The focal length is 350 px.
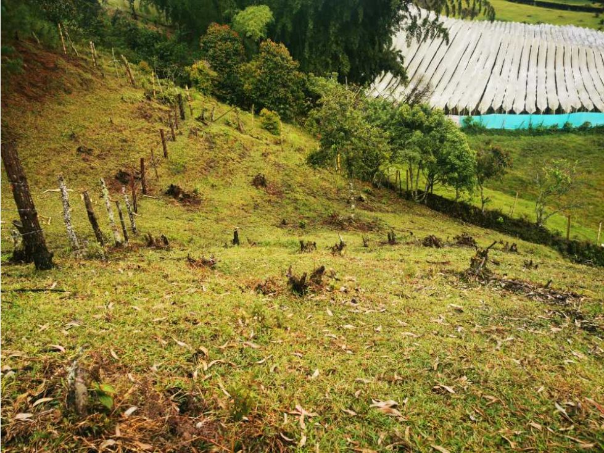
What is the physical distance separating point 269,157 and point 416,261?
15924mm

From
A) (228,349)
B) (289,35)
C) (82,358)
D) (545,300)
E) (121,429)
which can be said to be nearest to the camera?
(121,429)

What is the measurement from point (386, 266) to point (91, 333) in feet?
27.5

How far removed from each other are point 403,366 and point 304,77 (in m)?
32.8

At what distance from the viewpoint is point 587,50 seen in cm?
4991

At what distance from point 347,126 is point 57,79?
18981 mm

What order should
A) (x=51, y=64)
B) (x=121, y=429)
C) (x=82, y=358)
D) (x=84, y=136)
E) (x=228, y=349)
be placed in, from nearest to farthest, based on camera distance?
(x=121, y=429), (x=82, y=358), (x=228, y=349), (x=84, y=136), (x=51, y=64)

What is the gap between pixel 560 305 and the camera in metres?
8.20

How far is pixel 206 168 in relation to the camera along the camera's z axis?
828 inches

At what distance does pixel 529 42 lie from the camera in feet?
170

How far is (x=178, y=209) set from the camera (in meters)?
16.8

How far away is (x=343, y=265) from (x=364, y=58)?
35.9 m

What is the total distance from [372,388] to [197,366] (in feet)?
7.61

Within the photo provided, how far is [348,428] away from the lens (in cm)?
393

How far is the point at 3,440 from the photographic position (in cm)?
303

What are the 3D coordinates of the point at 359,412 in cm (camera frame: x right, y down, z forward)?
(69, 224, 417)

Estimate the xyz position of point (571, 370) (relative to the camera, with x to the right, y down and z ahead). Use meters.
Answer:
(4.20, 2.25, 5.40)

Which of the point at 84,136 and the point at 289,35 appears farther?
the point at 289,35

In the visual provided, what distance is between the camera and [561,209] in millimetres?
27078

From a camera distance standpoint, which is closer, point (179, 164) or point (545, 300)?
point (545, 300)

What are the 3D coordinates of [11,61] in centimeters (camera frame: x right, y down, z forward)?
(-1545, -877, 1841)

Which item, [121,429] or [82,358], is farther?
[82,358]

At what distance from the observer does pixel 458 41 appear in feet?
172
